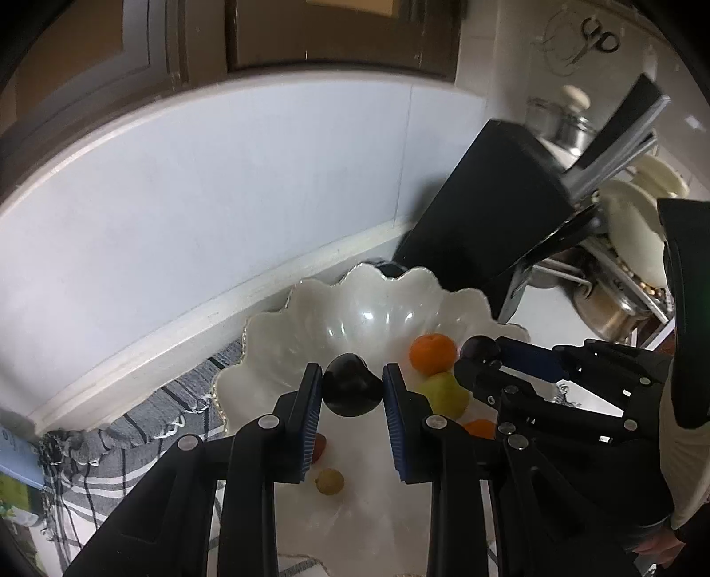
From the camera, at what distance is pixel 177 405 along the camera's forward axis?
0.23 meters

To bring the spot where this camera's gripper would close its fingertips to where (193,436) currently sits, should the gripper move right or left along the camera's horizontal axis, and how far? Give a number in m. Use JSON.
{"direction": "left", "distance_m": 0.047}

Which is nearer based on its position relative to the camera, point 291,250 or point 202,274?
point 202,274

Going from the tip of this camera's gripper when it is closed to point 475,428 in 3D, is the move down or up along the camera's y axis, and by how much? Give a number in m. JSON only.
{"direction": "down", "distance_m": 0.066}

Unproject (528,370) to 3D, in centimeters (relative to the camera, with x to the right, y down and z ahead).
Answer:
(10.7, 4.2, 13.6)

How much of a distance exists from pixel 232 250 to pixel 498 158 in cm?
25.3

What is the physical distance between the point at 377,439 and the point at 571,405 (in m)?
0.25

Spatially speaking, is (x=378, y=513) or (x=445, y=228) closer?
(x=378, y=513)

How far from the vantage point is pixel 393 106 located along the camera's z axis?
0.23m

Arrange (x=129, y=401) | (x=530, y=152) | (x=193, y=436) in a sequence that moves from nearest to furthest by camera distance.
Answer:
(x=193, y=436)
(x=530, y=152)
(x=129, y=401)

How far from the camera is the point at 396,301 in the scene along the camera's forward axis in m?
0.28

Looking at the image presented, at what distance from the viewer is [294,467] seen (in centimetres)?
6.2

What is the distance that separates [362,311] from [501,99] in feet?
1.38

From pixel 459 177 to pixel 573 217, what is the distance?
115mm

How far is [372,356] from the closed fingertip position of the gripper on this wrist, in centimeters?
14.6

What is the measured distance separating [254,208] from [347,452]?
23.0 cm

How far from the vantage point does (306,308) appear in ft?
0.84

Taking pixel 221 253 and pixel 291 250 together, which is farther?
pixel 291 250

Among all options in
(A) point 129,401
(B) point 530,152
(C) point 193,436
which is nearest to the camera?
(C) point 193,436

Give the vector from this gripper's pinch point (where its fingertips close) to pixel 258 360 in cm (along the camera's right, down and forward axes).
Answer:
(-7.9, 1.5, 8.9)

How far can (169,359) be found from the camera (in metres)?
0.23

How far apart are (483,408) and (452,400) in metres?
0.05

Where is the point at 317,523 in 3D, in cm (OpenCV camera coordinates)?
(-2.6, 17.2, 15.9)

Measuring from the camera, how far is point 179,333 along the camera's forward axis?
237 millimetres

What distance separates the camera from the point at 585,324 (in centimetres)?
32.5

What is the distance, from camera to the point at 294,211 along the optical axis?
25.3cm

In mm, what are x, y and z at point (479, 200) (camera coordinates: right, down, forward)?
(119, -94, 221)
